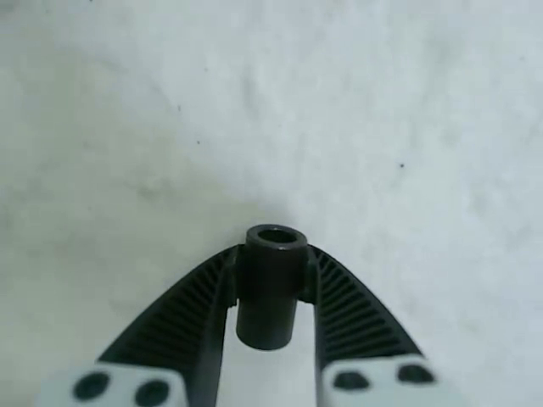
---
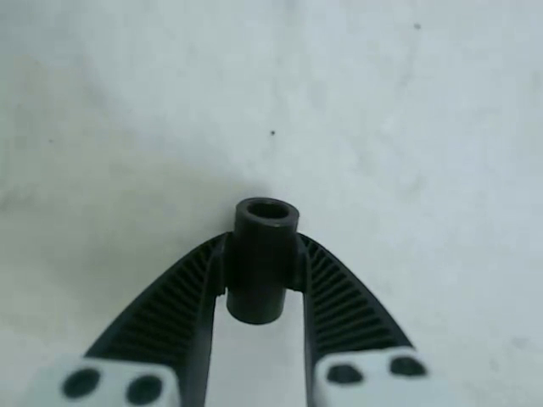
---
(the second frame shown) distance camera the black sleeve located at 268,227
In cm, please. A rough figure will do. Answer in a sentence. It's about 11cm away.
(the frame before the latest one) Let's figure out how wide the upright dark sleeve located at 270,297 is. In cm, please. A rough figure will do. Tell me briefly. Approximately 2cm.
